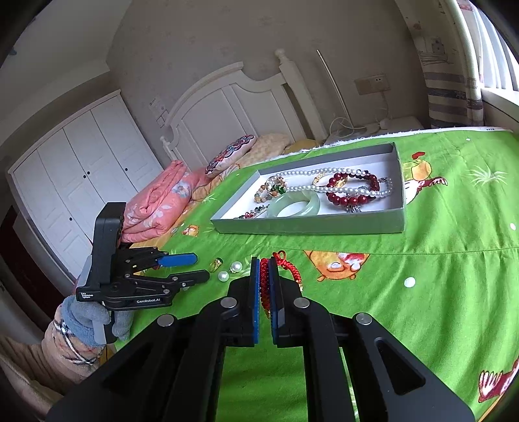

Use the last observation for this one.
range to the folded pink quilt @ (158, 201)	108 centimetres.
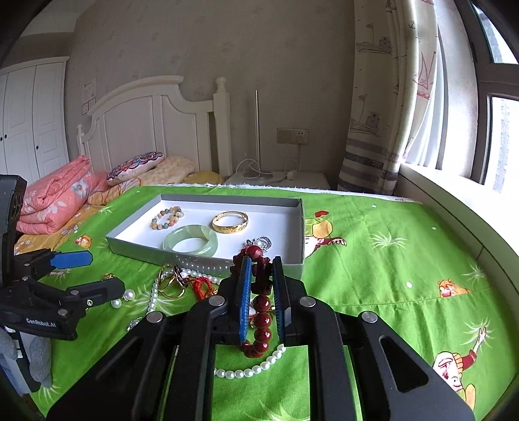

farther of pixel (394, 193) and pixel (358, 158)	Pixel (358, 158).
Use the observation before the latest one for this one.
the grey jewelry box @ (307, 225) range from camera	22 centimetres.
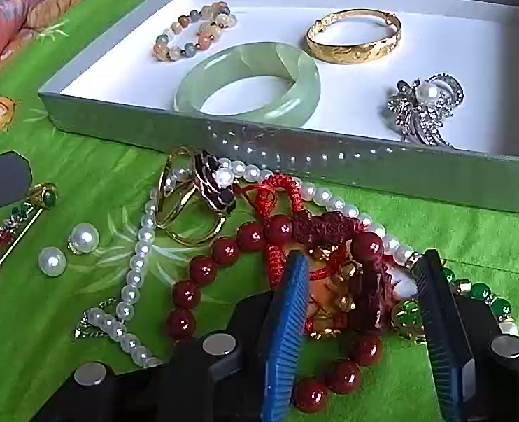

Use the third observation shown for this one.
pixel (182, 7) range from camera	34 centimetres.
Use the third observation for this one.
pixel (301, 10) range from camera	29 centimetres.
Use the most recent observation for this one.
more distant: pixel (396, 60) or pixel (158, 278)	Pixel (396, 60).
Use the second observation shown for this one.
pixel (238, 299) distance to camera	8 centimetres.
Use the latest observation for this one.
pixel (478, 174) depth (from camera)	14 centimetres.
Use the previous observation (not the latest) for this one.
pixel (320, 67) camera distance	82 centimetres.
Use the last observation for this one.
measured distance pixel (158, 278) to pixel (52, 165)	13 centimetres.
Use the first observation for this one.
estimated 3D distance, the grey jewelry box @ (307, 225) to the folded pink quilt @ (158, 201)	109 centimetres.
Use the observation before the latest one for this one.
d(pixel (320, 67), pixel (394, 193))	78 centimetres.
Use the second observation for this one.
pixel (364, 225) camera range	32 centimetres.
